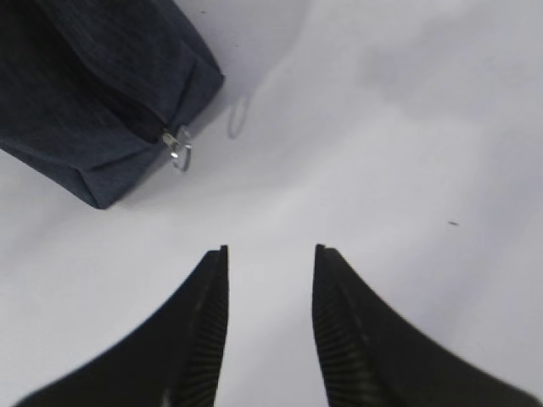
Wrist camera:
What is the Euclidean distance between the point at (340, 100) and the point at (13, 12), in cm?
About 22.5 centimetres.
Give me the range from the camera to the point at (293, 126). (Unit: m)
About 0.318 metres.
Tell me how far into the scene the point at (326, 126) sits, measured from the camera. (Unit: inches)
About 12.5 inches.
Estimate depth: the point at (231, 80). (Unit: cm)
About 31.9 centimetres.
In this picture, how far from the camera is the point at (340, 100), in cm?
About 32.0 centimetres.
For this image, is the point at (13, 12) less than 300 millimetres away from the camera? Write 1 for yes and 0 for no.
1
